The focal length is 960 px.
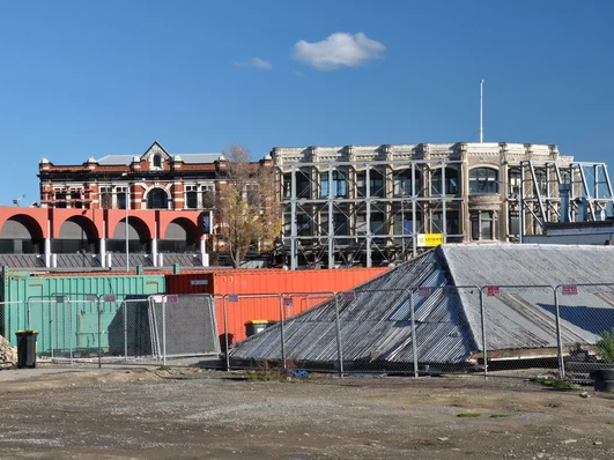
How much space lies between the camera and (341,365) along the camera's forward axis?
899 inches

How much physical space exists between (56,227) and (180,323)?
50.0m

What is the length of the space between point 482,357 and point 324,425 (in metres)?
8.22

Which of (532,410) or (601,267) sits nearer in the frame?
(532,410)

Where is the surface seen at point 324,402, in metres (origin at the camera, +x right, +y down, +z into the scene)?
(0.32, 3.21, 17.77)

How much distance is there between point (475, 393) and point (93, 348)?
1729cm

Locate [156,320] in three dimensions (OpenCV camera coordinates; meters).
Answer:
(-4.72, 2.85, 30.03)

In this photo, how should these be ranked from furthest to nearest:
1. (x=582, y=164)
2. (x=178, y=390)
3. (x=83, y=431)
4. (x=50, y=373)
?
1. (x=582, y=164)
2. (x=50, y=373)
3. (x=178, y=390)
4. (x=83, y=431)

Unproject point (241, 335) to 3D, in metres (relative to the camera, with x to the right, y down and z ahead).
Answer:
(-2.37, 3.80, 34.41)

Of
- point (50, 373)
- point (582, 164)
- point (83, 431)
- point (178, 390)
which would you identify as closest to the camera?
point (83, 431)

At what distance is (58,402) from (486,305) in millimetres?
10756

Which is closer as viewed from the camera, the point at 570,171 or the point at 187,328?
the point at 187,328

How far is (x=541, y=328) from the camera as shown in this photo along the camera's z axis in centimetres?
2358

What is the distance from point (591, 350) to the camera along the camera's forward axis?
2278cm

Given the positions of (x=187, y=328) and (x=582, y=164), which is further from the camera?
(x=582, y=164)

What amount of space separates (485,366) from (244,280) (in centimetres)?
1616

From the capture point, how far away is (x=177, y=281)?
3668cm

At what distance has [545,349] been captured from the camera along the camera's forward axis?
74.1 ft

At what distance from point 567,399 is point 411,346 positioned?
593cm

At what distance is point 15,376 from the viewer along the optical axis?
1012 inches

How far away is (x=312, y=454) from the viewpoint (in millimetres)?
12252

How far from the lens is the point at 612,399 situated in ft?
57.9

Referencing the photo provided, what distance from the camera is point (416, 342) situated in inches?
912
